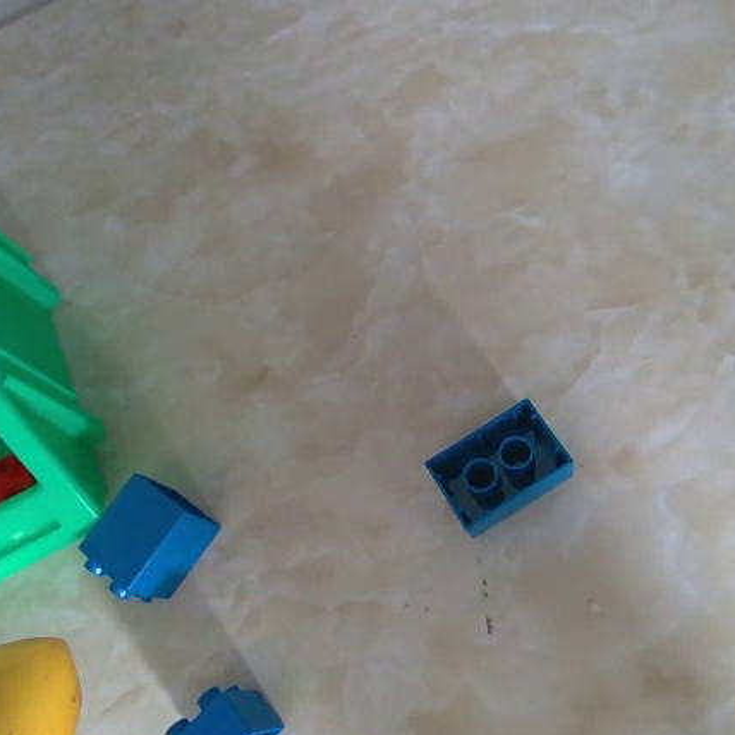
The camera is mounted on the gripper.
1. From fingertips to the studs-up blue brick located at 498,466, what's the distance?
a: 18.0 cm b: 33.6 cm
a
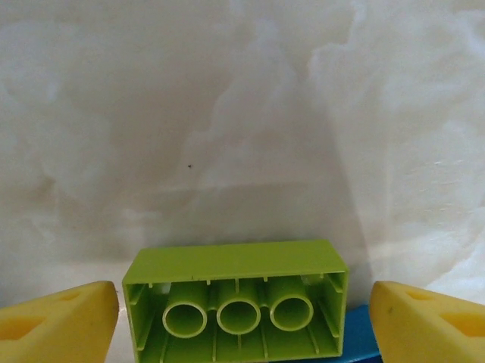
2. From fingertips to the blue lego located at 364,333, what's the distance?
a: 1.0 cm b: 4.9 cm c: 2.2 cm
b
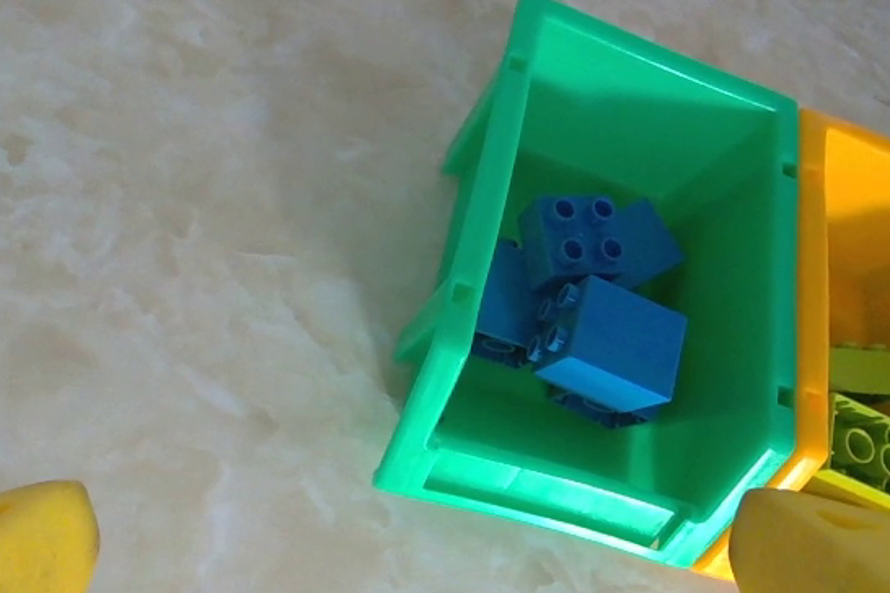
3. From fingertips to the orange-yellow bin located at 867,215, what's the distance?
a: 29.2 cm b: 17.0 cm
a
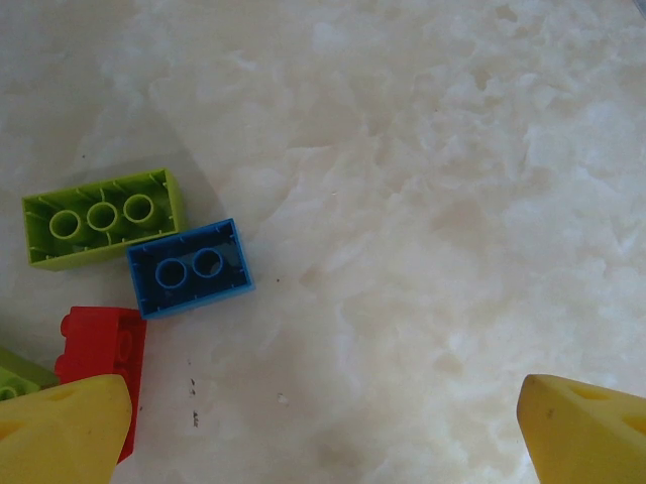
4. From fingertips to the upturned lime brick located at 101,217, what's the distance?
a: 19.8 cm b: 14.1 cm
b
